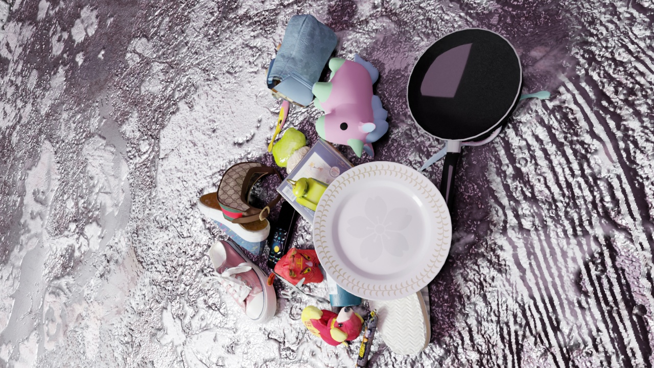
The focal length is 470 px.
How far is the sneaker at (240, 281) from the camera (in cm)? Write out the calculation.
Edges: (209, 253), (276, 309)
Actual size parallel to the image plane: about 19.3 cm
Size in the image = sqrt((276 - 209)^2 + (309 - 253)^2) = 87 px
Depth = focal length * actual size / size in the image = 470 * 19.3 / 87 = 104.3 cm
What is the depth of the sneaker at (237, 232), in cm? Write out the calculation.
Edges: (198, 203), (266, 240)
Actual size parallel to the image plane: about 18.1 cm
Size in the image = sqrt((266 - 198)^2 + (240 - 203)^2) = 77 px
Depth = focal length * actual size / size in the image = 470 * 18.1 / 77 = 110.5 cm
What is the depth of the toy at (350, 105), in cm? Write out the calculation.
Edges: (356, 54), (356, 155)
Actual size parallel to the image plane: about 20.5 cm
Size in the image = 155 - 54 = 101 px
Depth = focal length * actual size / size in the image = 470 * 20.5 / 101 = 95.4 cm
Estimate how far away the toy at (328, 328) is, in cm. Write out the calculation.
Edges: (301, 319), (363, 321)
Actual size parallel to the image plane: about 11.8 cm
Size in the image = sqrt((363 - 301)^2 + (321 - 319)^2) = 62 px
Depth = focal length * actual size / size in the image = 470 * 11.8 / 62 = 89.5 cm
